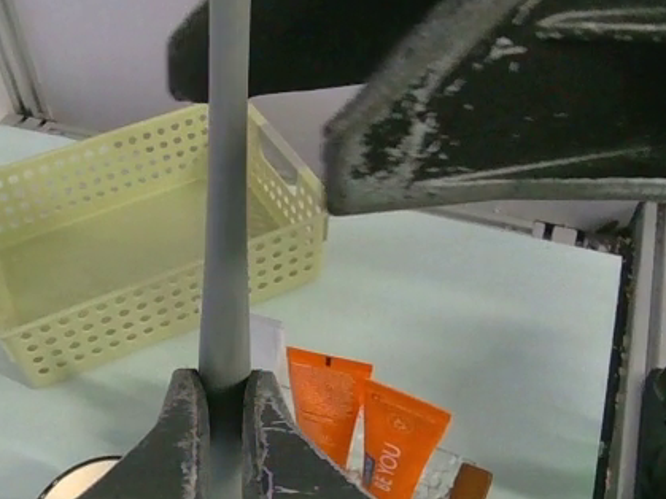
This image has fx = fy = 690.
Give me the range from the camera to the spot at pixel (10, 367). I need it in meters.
0.54 meters
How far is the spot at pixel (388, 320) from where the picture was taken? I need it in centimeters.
59 centimeters
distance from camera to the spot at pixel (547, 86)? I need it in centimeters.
11 centimeters
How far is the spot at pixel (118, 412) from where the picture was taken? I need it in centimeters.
51 centimeters
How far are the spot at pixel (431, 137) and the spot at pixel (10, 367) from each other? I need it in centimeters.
54 centimeters
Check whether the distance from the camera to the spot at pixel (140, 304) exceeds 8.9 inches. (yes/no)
yes
